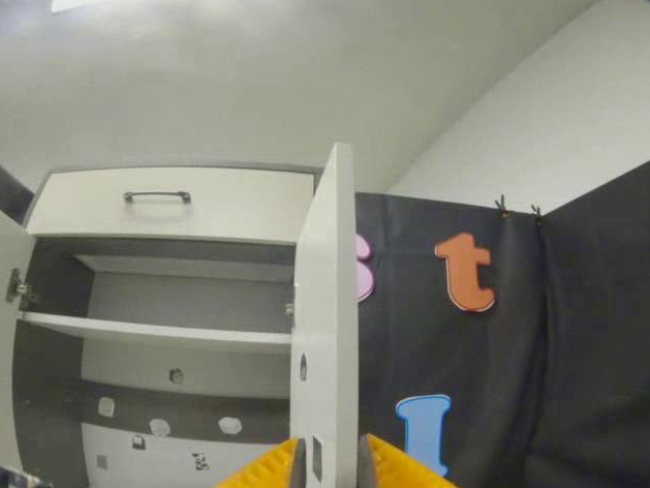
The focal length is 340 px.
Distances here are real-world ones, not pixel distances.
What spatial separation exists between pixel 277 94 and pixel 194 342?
6.061ft

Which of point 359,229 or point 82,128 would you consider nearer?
point 359,229

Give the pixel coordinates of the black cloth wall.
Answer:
(647, 355)

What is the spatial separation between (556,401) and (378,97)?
6.545 ft

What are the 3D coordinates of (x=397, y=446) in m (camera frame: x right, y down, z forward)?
(0.169, 0.518, 0.617)

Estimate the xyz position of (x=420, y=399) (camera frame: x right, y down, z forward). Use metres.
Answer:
(0.227, 0.408, 0.678)

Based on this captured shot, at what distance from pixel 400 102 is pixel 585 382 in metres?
1.96

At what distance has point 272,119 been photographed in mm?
2069

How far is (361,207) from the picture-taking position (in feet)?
3.35

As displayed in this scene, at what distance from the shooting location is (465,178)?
1797mm

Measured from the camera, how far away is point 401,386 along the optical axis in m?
0.70

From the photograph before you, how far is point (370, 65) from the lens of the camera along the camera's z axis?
1.65 m

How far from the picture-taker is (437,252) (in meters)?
0.91

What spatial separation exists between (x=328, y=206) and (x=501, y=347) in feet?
2.70

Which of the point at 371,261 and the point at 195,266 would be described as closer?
the point at 195,266

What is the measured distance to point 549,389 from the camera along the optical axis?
743mm

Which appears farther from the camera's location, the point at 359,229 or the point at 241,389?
the point at 359,229

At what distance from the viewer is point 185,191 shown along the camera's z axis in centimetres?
50.2

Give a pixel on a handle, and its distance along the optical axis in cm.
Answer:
(157, 195), 49.1 cm
